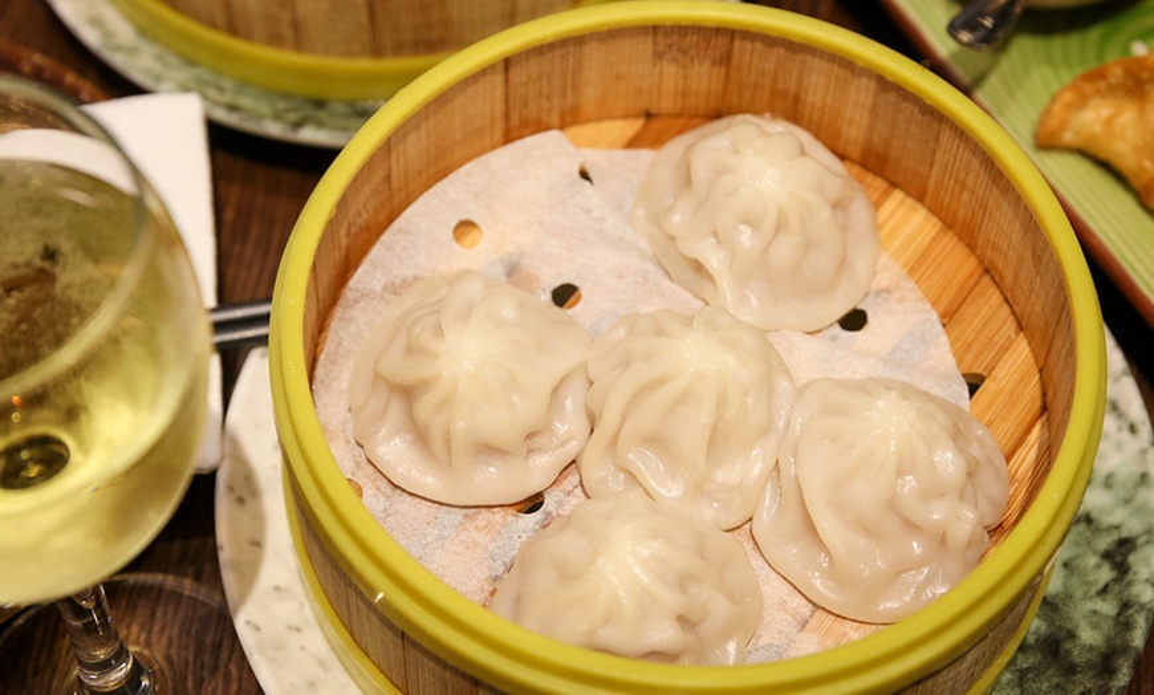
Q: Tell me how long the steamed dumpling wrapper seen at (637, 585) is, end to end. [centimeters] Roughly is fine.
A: 6 centimetres.
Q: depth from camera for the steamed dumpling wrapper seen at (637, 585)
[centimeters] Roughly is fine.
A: 53 centimetres.
